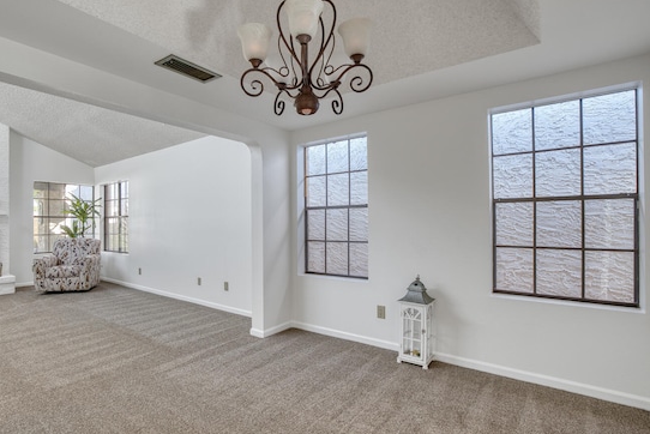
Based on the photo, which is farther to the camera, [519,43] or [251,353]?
[251,353]

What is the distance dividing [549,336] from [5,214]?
28.0ft

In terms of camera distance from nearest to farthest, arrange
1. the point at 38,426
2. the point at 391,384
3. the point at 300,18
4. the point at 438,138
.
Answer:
1. the point at 300,18
2. the point at 38,426
3. the point at 391,384
4. the point at 438,138

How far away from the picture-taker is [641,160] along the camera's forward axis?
2.54 metres

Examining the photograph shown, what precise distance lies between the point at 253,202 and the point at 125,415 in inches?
92.3

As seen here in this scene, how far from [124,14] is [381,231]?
8.88ft

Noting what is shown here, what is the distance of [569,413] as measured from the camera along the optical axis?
2.40m

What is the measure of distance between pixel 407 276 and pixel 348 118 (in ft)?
5.80

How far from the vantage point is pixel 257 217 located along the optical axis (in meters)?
3.92

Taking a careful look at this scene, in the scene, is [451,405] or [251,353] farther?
[251,353]

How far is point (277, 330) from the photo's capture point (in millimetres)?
3975

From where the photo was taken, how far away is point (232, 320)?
14.6 ft

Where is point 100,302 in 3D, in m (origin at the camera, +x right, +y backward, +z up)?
(-3.58, -5.29, -1.36)

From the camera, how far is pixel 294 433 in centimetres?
209

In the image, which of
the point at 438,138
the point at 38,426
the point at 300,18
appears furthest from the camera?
the point at 438,138

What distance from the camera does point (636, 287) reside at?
2.56m

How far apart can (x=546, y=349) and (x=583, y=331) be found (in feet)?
0.95

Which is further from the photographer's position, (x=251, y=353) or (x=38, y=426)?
(x=251, y=353)

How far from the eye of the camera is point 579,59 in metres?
2.56

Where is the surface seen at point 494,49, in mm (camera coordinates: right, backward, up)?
(1124, -2426, 1115)

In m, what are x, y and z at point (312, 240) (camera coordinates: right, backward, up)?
(-0.16, -4.20, -0.29)

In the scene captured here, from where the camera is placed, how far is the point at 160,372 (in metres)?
2.87

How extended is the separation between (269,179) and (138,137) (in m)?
3.27
